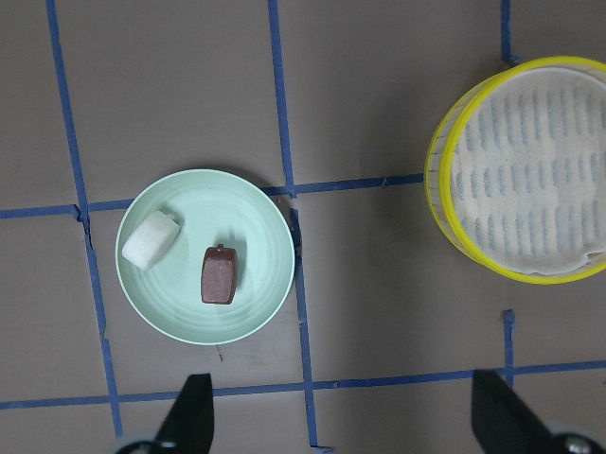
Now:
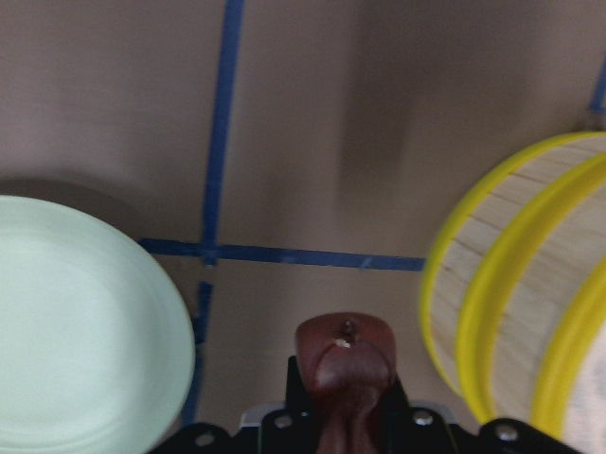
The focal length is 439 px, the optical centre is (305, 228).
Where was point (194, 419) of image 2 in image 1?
[301, 298]
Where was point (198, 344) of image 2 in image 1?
[295, 247]
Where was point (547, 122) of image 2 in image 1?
[478, 73]
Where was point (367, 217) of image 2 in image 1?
[378, 153]
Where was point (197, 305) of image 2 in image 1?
[291, 224]
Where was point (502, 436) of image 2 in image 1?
on the gripper
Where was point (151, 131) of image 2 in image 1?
[251, 130]
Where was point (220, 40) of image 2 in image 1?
[277, 76]
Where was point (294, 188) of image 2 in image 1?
[331, 145]
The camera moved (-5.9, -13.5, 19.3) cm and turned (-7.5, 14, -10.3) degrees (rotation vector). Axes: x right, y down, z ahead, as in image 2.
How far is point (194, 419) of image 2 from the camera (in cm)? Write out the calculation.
Match in image 1: (301, 298)
Lens distortion: small
Without the rotation = (301, 298) rotated by (7.5, -14, 10.3) degrees = (185, 230)
Disparity in y = 230 - 419 = -189 px
Pixels from centre = 230 - 228 = 2 px
Depth = (focal length * move down - pixels from centre * move ahead) / disparity = (439 * (-13.5) - 2 * 19.3) / (-189) = (-5926.5 - 38.6) / (-189) = -5965.1 / (-189) = 31.6 cm
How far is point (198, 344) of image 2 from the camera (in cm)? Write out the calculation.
Match in image 1: (295, 247)
Lens distortion: small
Without the rotation = (295, 247) rotated by (7.5, -14, 10.3) degrees = (187, 177)
Disparity in y = 177 - 344 = -167 px
Pixels from centre = 177 - 228 = -51 px
Depth = (focal length * move down - pixels from centre * move ahead) / disparity = (439 * (-13.5) - (-51) * 19.3) / (-167) = (-5926.5 - (-984.3)) / (-167) = -4942.2 / (-167) = 29.6 cm
